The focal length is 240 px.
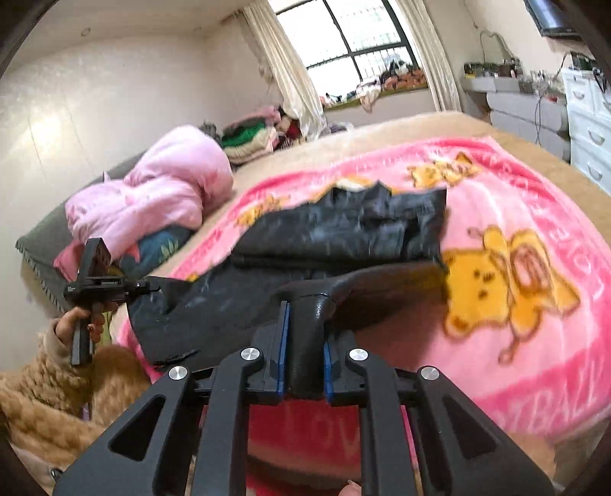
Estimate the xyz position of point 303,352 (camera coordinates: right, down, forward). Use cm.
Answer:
(0.0, 3.8, 8.3)

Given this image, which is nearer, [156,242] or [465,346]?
[465,346]

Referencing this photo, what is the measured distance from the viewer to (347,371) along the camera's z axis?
71mm

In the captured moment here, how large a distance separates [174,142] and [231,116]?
2161 millimetres

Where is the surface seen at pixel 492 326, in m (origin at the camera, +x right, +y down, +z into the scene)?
(0.198, 0.080, 0.179)

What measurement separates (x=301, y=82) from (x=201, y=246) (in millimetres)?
2578

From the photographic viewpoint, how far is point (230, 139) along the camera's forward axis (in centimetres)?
214.5

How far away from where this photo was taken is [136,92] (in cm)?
149.7

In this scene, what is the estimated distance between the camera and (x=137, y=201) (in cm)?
75.4

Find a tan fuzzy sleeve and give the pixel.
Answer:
(42, 378)

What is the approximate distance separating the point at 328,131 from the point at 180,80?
1.967m

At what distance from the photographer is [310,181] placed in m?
0.873

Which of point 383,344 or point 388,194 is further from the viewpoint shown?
point 388,194

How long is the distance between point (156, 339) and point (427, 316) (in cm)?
37.8

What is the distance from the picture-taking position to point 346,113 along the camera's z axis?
101.96 inches

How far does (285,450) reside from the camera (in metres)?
0.168

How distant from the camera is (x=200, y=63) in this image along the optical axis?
217.8 centimetres

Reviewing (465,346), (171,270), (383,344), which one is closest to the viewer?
(465,346)
